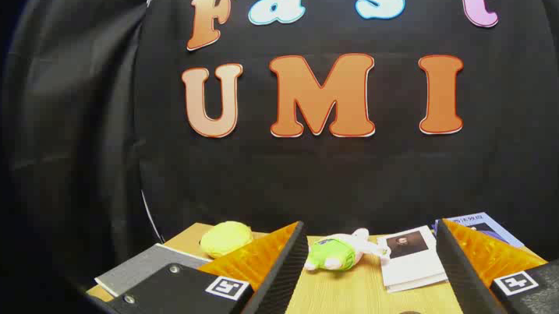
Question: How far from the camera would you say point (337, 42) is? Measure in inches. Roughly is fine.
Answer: 30

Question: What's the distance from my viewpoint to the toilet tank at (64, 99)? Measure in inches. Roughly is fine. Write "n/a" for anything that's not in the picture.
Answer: n/a

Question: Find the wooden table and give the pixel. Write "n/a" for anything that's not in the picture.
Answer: (364, 303)

